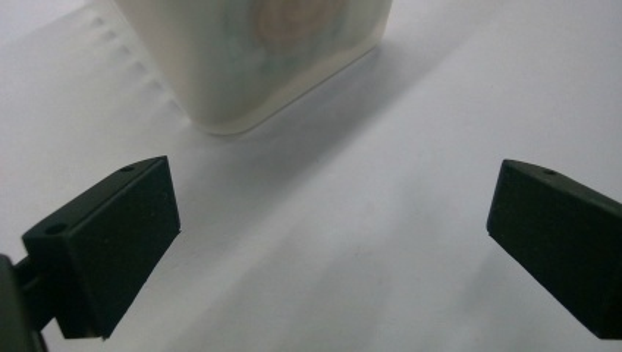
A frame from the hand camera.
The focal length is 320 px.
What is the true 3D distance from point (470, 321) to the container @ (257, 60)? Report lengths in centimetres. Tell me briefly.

roughly 13.7cm

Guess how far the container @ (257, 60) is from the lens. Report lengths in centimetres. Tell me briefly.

Estimated at 14.4cm.

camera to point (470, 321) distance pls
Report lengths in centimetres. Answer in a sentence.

It's about 11.7cm away.

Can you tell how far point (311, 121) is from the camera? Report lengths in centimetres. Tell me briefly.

17.4cm, roughly.

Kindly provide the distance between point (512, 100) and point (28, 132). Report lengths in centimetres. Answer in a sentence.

I get 27.5cm.

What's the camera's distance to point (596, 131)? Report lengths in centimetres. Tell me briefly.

Around 15.8cm.

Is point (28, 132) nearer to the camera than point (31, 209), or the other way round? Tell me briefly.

Closer: point (31, 209)

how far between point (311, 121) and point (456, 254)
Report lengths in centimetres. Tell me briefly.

approx 9.6cm

